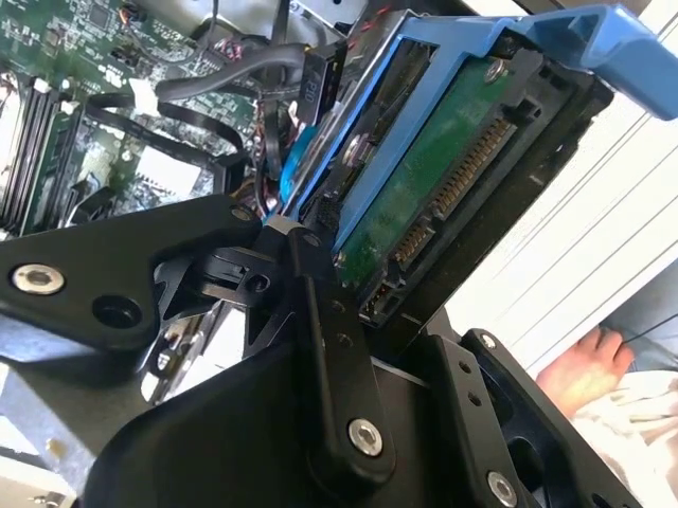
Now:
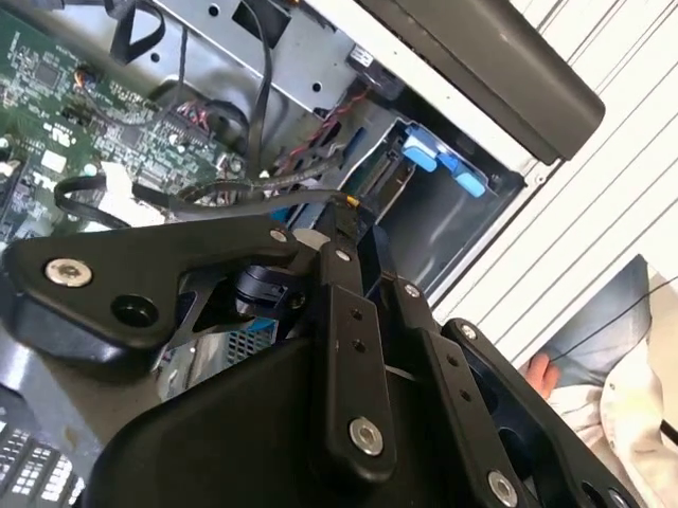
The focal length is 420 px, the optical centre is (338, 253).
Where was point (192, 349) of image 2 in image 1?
hidden
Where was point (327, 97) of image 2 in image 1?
[349, 10]
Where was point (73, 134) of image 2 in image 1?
[124, 75]
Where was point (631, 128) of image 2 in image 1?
out of view
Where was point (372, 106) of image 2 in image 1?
[393, 14]
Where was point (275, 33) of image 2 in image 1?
out of view
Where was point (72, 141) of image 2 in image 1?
[123, 82]
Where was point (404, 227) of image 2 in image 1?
hidden
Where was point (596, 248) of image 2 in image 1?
out of view
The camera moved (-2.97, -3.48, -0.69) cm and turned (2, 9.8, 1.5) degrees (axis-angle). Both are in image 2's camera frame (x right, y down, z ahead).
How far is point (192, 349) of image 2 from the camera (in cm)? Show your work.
Match in image 1: hidden, so can't triangulate
Depth by eye: about 30.4 cm
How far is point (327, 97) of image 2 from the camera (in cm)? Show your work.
Match in image 1: (349, 10)
Lens distortion: small
Without the rotation = (349, 10) rotated by (-2, -9.8, -1.5) degrees = (271, 27)
Shift in y = 27 - 97 = -70 px
Pixels from centre = 27 - 253 = -226 px
Depth = (focal length * move down - pixels from centre * move ahead) / shift = (420 * (-3.48) - (-226) * (-0.69)) / (-70) = (-1461.6 - 155.94) / (-70) = -1617.54 / (-70) = 23.1 cm
